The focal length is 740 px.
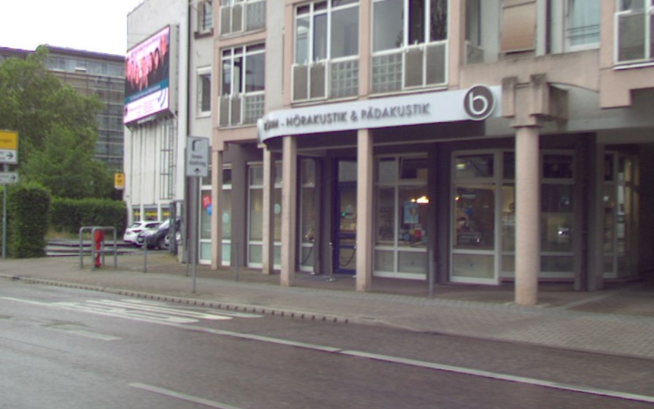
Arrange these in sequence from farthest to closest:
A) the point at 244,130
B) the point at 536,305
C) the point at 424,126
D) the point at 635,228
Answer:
1. the point at 244,130
2. the point at 635,228
3. the point at 424,126
4. the point at 536,305

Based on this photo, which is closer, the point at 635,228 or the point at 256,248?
the point at 635,228

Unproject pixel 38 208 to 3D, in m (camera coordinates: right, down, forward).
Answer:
(-10.82, 0.15, 26.81)

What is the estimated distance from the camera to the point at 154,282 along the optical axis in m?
20.6

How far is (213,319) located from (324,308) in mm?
2416

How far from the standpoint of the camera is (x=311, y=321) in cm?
1341

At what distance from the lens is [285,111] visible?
19.8 metres

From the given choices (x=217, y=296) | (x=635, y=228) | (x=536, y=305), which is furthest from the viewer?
(x=635, y=228)

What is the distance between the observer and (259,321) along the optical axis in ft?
46.2

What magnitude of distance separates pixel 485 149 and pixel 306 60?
5.08 m

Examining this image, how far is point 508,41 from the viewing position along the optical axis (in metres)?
16.2

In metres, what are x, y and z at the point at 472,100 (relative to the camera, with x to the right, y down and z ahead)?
(2.90, -2.03, 15.14)

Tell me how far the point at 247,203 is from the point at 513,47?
34.9ft

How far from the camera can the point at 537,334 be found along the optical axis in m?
11.9

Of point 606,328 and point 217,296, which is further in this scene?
point 217,296

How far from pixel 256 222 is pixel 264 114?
3.87 metres

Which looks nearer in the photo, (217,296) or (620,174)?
(217,296)

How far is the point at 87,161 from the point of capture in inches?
2825

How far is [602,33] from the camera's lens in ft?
51.8

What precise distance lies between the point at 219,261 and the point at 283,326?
10.1m

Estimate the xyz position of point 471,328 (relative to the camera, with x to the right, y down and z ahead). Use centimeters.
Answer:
(238, 201, 1261)

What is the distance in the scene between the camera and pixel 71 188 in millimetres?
59311

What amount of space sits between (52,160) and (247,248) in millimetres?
40830
